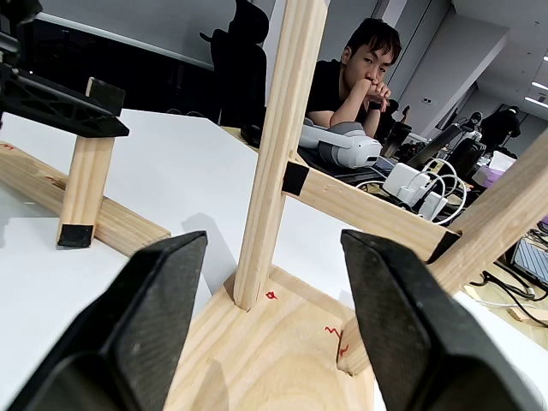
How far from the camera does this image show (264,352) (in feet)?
0.589

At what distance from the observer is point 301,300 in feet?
0.754

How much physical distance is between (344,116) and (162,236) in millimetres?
973

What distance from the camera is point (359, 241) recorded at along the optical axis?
3.38 inches

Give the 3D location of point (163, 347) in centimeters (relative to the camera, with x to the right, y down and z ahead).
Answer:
(-2.8, 3.2, 6.7)

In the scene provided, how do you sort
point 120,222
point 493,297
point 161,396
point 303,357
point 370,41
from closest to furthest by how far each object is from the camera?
point 161,396
point 303,357
point 120,222
point 493,297
point 370,41

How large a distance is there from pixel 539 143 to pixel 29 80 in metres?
0.306

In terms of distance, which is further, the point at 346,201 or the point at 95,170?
the point at 95,170

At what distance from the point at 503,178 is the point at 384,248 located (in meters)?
0.142

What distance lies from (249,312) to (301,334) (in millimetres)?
44

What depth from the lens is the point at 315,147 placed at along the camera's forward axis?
689 mm

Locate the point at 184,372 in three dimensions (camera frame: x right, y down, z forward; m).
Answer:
(-0.053, 0.090, 0.154)

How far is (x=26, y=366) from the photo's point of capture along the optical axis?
0.489 feet

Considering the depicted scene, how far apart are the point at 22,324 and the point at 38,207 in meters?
0.133

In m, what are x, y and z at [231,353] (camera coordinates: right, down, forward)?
(-0.028, 0.087, 0.172)

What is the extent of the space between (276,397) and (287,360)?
0.026m

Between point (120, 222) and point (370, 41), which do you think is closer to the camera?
point (120, 222)

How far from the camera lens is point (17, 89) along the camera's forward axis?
15.3 centimetres

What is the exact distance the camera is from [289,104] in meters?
0.156

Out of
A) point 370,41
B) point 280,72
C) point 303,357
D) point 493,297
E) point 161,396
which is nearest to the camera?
point 161,396

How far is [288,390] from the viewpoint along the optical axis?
0.540 feet

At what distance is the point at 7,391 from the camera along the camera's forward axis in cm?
13.7

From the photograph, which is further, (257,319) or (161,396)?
(257,319)
